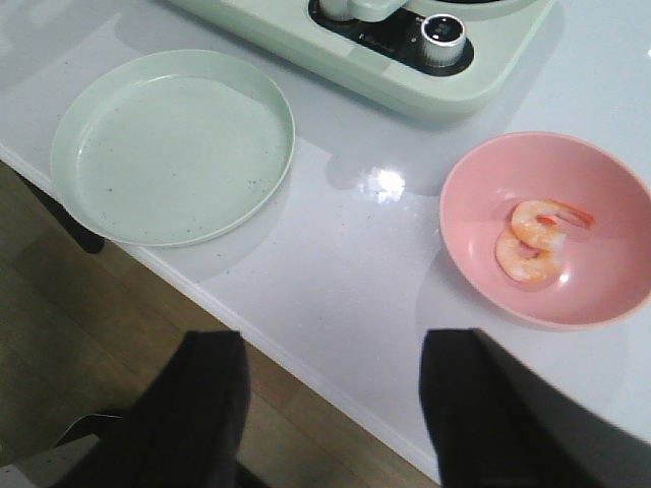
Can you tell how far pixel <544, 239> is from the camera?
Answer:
33.6cm
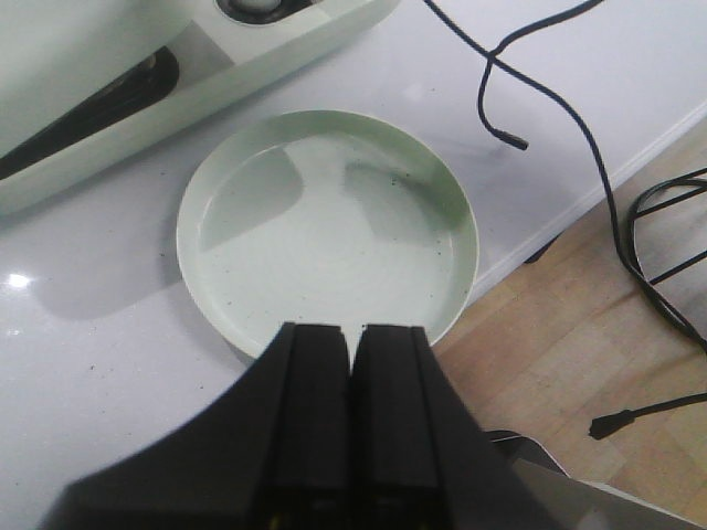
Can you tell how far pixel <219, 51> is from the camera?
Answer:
33.9cm
